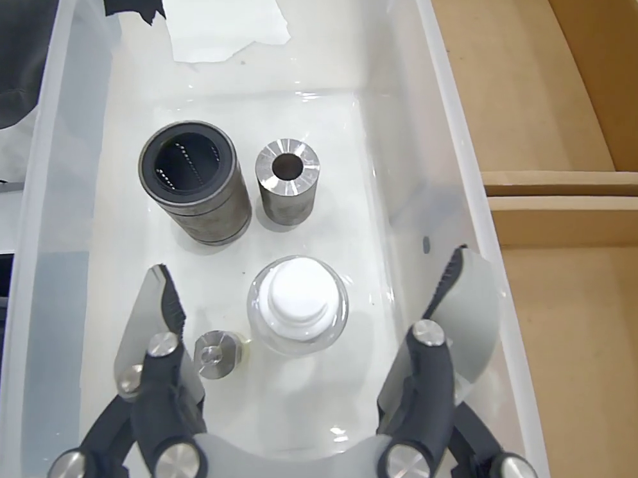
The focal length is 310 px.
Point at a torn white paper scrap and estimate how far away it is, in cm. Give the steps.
Location: (223, 20)
Edges: (166, 28), (276, 4)
Span in pixels = √((276 − 166)² + (28 − 4)²) = 113 px
True span ≈ 7.1 cm
Distance = focal length × true span ÷ span in pixels = 310 × 7.1 ÷ 113 = 19.5 cm
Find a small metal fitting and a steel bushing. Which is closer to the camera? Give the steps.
Small metal fitting: pixel (213, 355), depth ≈ 15.6 cm
Steel bushing: pixel (288, 183), depth ≈ 17.8 cm
Compare the depths: 15.6 < 17.8
Closer: small metal fitting
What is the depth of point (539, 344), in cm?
20.5
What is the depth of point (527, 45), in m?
0.270
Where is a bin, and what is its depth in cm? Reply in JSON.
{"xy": [457, 142], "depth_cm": 13.5}
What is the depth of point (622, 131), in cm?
23.2
